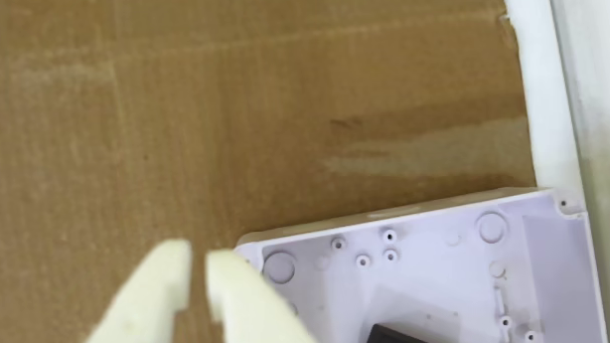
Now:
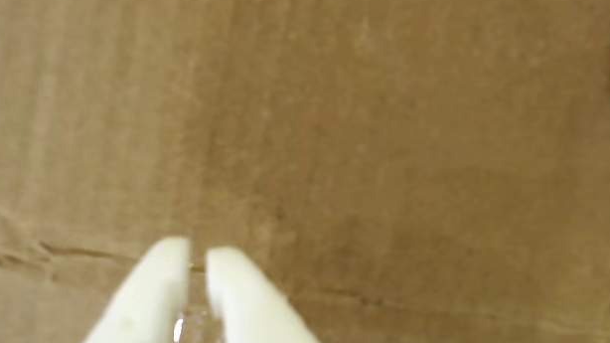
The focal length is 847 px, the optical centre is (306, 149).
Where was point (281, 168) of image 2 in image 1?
out of view
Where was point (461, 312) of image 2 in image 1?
out of view
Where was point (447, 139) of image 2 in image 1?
out of view
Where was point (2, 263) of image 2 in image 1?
out of view
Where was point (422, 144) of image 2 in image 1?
out of view
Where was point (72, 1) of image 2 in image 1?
out of view
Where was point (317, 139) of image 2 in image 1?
out of view
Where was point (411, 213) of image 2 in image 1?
out of view
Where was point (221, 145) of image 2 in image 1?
out of view
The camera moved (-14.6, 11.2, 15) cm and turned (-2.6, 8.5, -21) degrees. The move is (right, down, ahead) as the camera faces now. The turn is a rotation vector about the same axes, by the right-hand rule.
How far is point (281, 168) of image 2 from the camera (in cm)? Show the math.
In image 1: out of view, so can't triangulate
Depth ≈ 13.6 cm
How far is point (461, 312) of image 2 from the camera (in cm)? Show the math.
In image 1: out of view, so can't triangulate
Depth ≈ 14.2 cm
